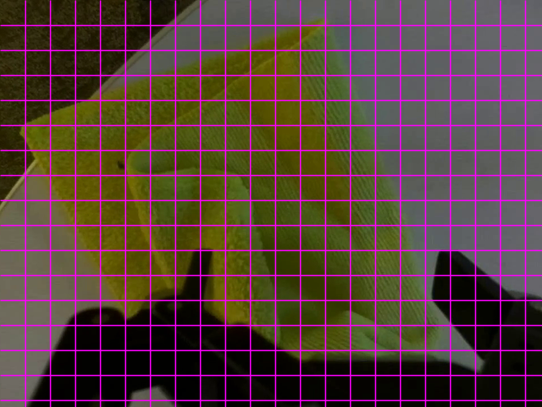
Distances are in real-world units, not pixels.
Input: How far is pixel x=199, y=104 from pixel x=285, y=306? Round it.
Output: 11 cm.
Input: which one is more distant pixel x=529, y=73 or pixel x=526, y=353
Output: Pixel x=529, y=73.
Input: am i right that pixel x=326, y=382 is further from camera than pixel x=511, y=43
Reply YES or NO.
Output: NO.
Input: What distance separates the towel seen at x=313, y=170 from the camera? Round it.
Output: 19 cm.
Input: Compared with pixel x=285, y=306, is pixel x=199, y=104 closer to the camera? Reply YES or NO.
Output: YES.
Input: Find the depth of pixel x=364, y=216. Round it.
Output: 19 cm.
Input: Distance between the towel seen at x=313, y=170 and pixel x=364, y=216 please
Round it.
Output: 3 cm.
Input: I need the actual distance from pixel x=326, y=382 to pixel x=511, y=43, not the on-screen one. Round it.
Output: 16 cm.
